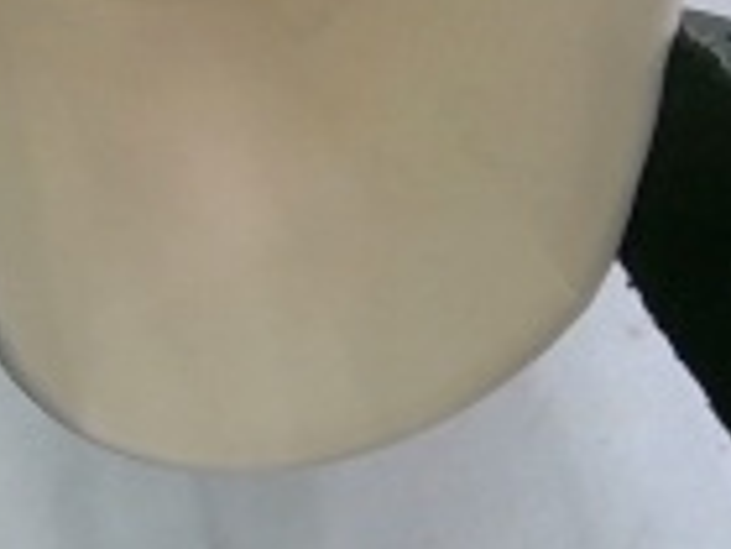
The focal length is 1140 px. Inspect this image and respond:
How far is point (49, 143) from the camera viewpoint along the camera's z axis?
0.114 m

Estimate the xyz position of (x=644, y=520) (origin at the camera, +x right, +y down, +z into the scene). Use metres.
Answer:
(0.043, 0.038, 0.193)

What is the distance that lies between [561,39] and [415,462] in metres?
0.094

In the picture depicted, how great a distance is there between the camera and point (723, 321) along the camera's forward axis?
96 mm

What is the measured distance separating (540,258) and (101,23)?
70mm

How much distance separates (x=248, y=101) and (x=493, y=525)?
84 millimetres

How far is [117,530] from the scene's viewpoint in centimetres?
17.6

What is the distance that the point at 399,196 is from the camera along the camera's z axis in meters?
0.126

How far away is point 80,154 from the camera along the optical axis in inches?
4.69

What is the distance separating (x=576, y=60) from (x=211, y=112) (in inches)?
1.88

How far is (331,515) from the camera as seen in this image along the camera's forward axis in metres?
0.184

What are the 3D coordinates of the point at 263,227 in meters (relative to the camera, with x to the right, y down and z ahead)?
(-0.011, -0.005, 0.125)

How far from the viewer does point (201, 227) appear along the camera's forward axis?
12.2cm

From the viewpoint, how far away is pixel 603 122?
109mm

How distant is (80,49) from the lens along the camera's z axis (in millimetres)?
139

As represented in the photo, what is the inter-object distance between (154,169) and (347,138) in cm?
2.3

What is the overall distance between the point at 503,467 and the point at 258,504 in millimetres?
40

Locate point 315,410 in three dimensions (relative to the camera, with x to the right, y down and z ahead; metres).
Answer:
(-0.005, 0.012, 0.108)
